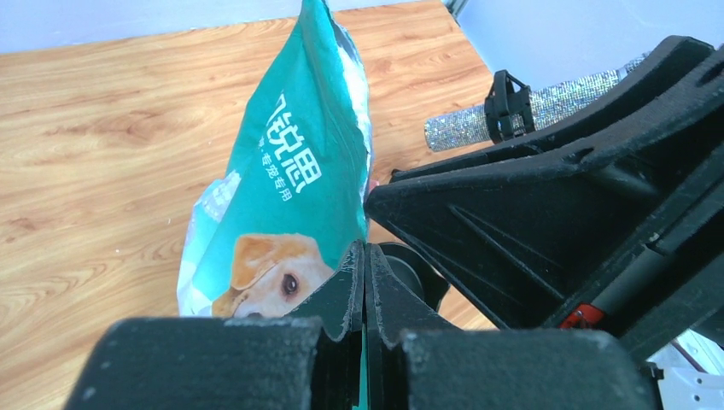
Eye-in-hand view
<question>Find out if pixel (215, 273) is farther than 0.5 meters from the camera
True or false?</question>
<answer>False</answer>
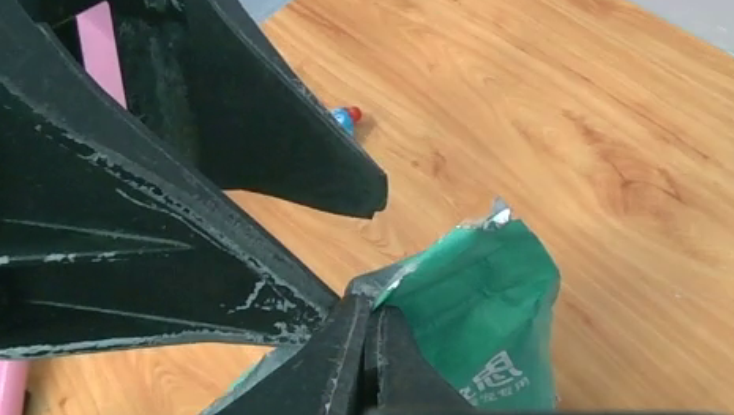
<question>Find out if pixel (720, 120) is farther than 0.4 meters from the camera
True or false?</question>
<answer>True</answer>
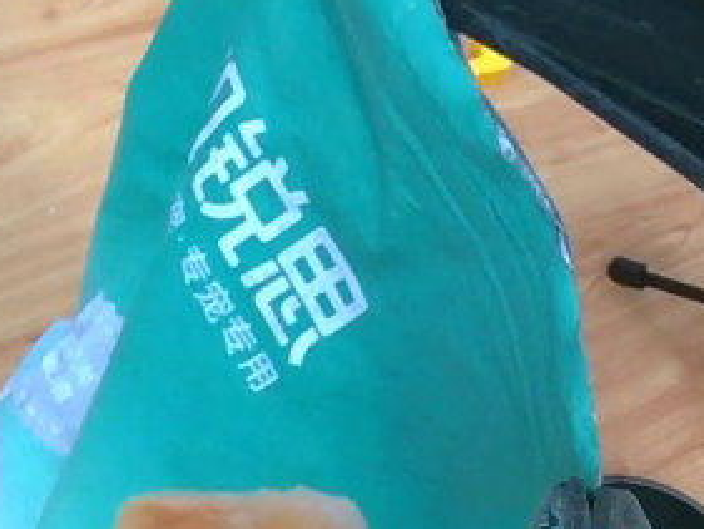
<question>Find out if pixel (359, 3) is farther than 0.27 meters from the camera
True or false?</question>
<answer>False</answer>
